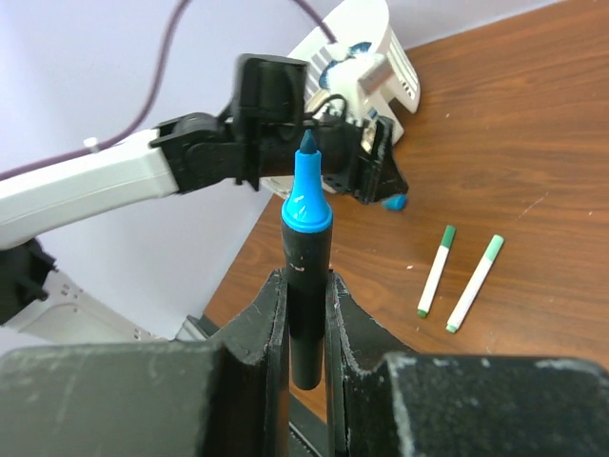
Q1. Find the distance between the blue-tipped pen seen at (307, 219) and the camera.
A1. 11.1 centimetres

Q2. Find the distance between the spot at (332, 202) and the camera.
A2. 69.9 centimetres

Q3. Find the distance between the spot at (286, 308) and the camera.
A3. 10.9 centimetres

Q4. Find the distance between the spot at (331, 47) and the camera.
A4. 76.8 centimetres

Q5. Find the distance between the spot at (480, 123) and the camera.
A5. 54.5 centimetres

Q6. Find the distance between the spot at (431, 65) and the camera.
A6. 70.8 centimetres

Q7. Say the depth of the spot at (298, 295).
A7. 12.7 centimetres

